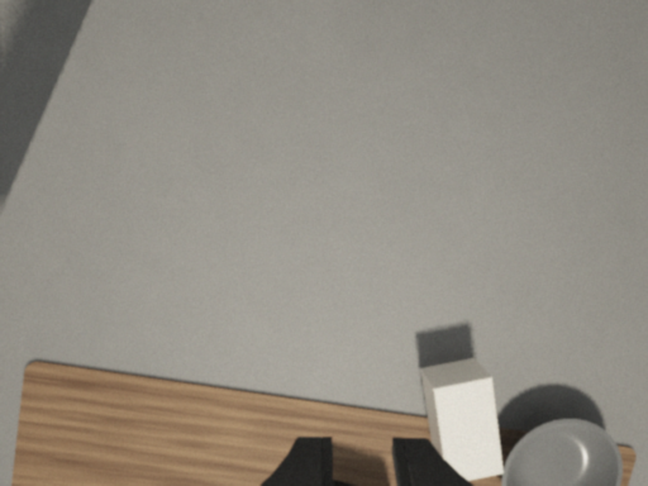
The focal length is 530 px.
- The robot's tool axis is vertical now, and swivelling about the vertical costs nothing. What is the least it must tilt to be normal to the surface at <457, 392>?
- 0°
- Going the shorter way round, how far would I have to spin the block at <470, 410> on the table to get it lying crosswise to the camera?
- 80°
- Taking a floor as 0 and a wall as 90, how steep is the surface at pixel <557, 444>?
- 0°
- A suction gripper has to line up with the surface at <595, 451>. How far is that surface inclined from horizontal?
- 42°
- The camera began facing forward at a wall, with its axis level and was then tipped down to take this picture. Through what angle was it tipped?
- 79°
